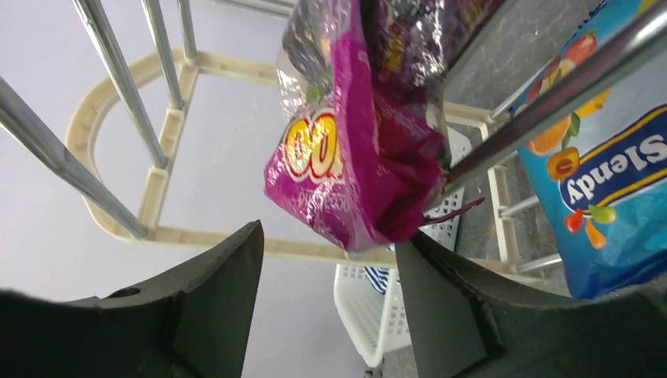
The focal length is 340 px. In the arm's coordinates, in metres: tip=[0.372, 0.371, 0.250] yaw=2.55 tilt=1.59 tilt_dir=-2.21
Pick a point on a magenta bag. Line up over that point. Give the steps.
Magenta bag: pixel (355, 173)
Going straight down, the gripper lands at: (663, 281)
Offset right in the picture: about 0.050 m, ignoring height (the point only appears left of the landing spot because of the viewpoint)
Offset up in the picture: about -0.016 m, ignoring height (the point only appears above the landing spot because of the viewpoint)
Picture right, in the arm's axes = (cos(yaw), sin(yaw)) = (cos(2.55), sin(2.55)) = (-0.830, 0.558)
Picture up, in the arm's axes = (-sin(yaw), cos(yaw)) = (-0.558, -0.830)
Move = offset right * picture right + offset up * picture up = 0.050 * (-0.830, 0.558) + (-0.016) * (-0.558, -0.830) = (-0.033, 0.041) m
Goal = tip + move = (0.372, 0.371) + (-0.033, 0.041) = (0.339, 0.412) m
Length of the move = sqrt((-0.033)^2 + 0.041^2) = 0.053 m
Lined up already (within 0.02 m)? 0.053 >= 0.02, so no
